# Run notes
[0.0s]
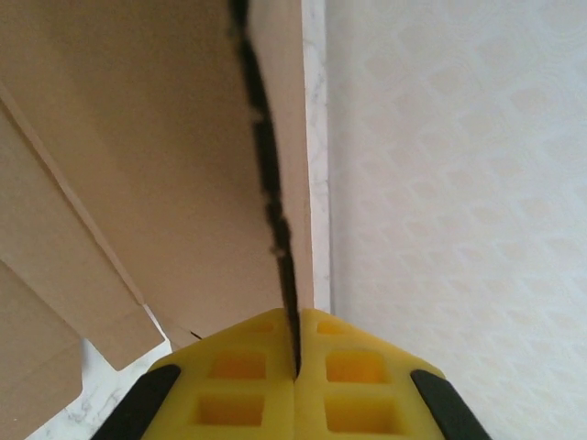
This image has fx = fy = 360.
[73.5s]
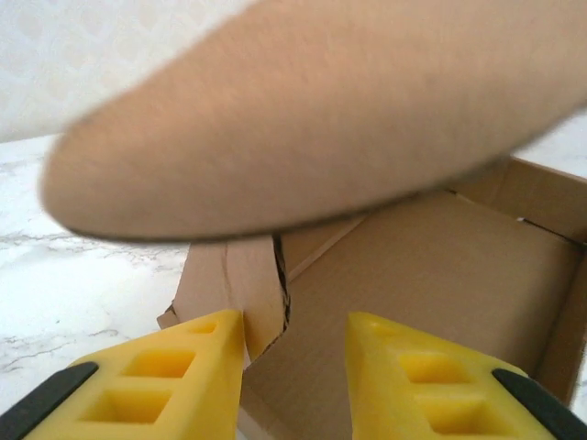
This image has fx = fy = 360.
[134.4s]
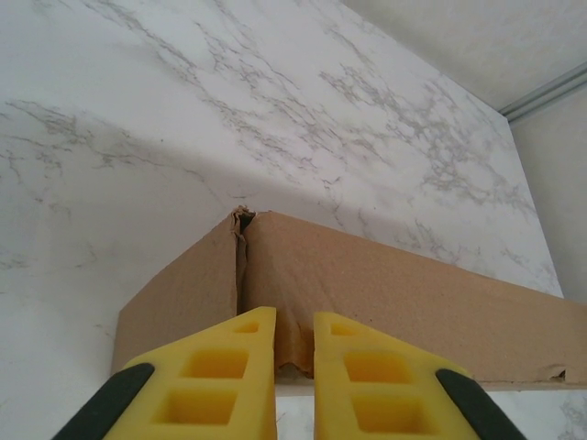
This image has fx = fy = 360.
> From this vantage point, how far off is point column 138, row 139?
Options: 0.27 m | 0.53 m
0.27 m
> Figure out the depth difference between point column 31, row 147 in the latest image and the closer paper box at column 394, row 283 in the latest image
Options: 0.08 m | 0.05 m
0.08 m
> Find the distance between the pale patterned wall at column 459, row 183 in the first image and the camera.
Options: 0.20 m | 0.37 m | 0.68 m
0.37 m
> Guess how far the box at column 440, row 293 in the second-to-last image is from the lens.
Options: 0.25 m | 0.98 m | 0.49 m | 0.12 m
0.25 m
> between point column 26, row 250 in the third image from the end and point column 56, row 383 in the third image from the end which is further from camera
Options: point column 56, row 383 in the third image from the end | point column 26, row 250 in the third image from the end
point column 56, row 383 in the third image from the end
